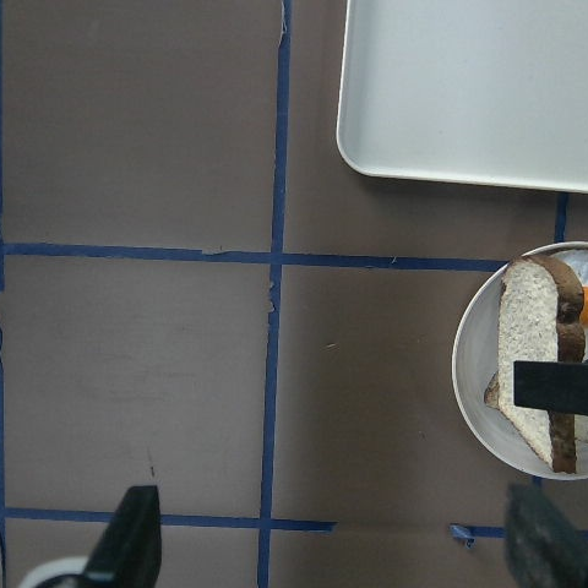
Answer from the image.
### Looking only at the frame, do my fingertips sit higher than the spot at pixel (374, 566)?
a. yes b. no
a

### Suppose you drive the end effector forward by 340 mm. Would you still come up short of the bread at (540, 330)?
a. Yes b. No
b

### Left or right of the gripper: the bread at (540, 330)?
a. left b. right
b

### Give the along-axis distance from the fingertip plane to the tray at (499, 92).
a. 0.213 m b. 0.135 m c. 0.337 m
c

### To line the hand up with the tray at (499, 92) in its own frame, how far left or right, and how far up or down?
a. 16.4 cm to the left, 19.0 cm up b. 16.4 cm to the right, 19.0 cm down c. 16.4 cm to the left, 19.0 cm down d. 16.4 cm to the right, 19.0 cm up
d

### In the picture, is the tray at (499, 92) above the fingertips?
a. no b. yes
b

